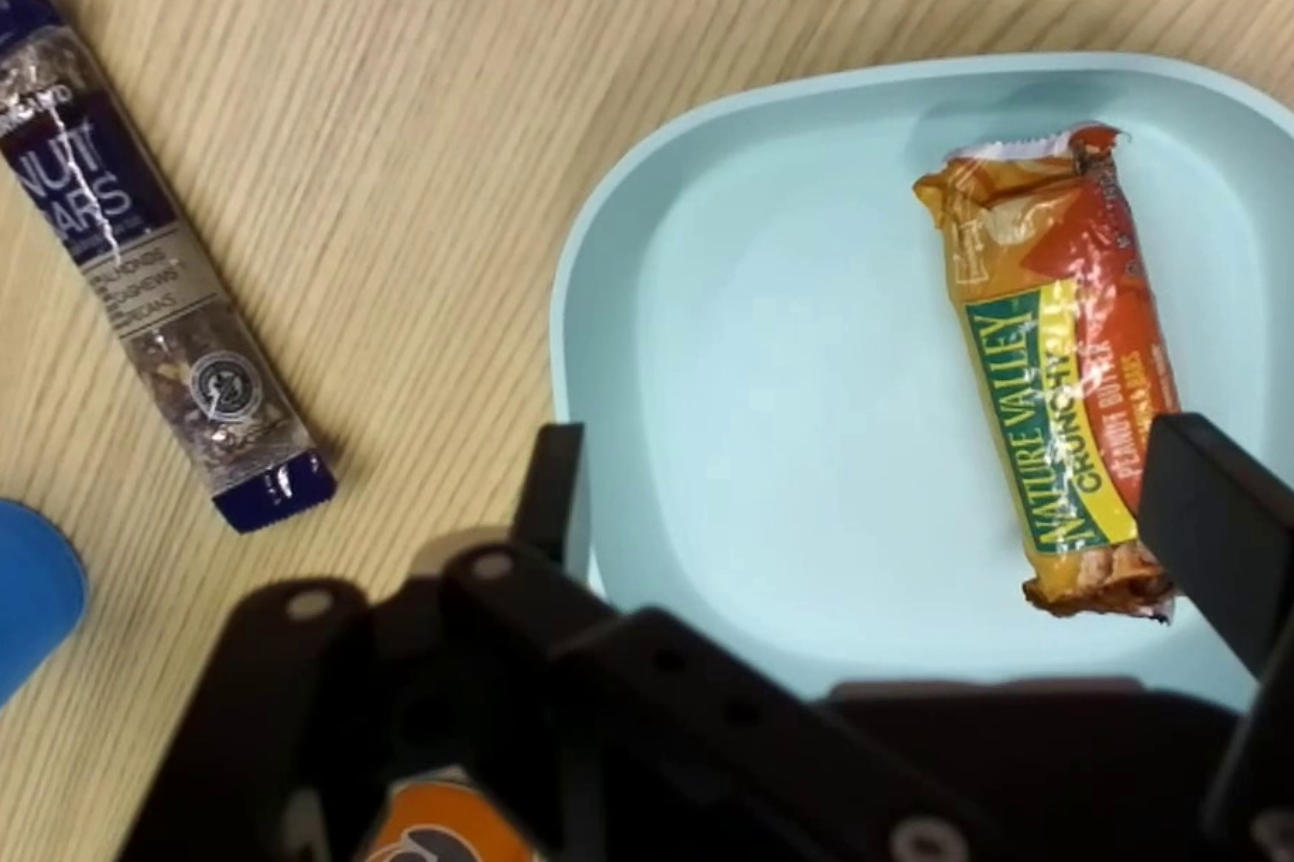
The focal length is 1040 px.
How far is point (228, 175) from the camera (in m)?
0.299
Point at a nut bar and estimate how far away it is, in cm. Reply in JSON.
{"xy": [133, 255], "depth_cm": 28.8}
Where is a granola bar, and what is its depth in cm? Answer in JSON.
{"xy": [1051, 383], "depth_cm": 23.6}
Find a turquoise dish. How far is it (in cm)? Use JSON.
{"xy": [776, 383], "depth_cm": 28.4}
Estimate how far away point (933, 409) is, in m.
0.277
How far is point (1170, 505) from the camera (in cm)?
15.4
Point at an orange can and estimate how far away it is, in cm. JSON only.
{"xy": [451, 809], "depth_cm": 34.2}
